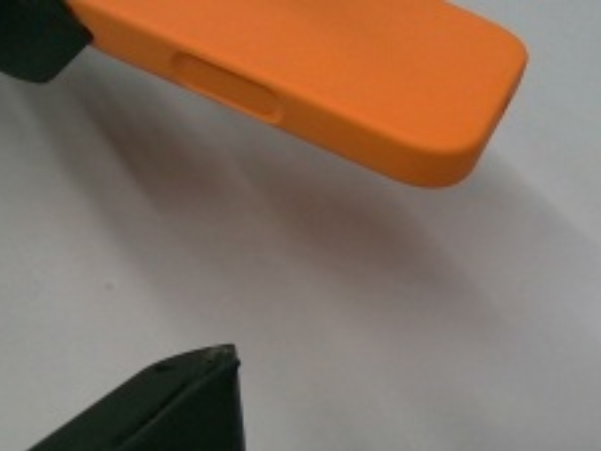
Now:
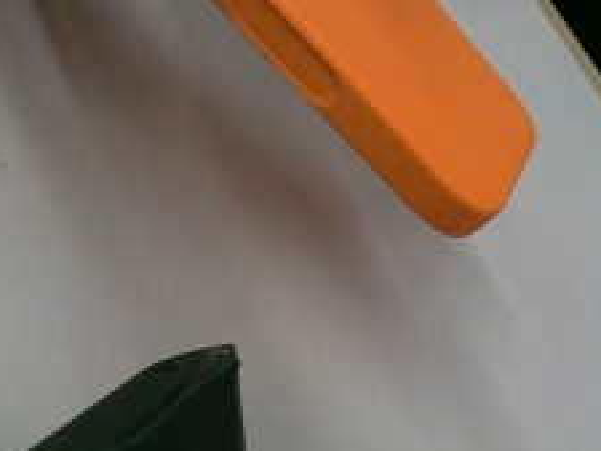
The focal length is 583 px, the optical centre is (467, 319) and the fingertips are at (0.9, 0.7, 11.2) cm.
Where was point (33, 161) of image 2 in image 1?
[132, 270]
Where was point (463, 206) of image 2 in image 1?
[434, 155]
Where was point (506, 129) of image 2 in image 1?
[479, 63]
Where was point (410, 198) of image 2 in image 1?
[388, 170]
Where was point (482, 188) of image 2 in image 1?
[451, 130]
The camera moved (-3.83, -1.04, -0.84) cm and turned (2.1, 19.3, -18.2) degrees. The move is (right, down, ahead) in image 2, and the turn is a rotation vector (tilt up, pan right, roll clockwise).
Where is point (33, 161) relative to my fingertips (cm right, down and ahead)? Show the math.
Same point in image 1: (132, 270)
Lens distortion: small
Corrected for the turn = (132, 270) rotated by (-2.1, -19.3, 18.2) degrees = (-155, 109)
Disparity in x = -155 − 33 = -188 px
Pixels from centre = -155 − 467 = -622 px
Depth = (focal length × move right − pixels from centre × move ahead) ÷ disparity = (583 × (-3.83) − (-622) × (-0.84)) ÷ (-188) = (-2232.89 − 522.48) ÷ (-188) = -2755.37 ÷ (-188) = 14.7 cm
Right of the camera = (x − centre x) × depth ÷ focal length = (33 − 467) × 14.7 ÷ 583 = -10.9 cm
Down from the camera = (y − centre y) × depth ÷ focal length = (161 − 319) × 14.7 ÷ 583 = -4.0 cm
From the fingertips = (right, down, depth) − fingertips = (-10.9, -4.0, 14.7) − (0.9, 0.7, 11.2) = (-11.8, -4.7, 3.5) cm
If I closed now, would that point be between the fingertips? no
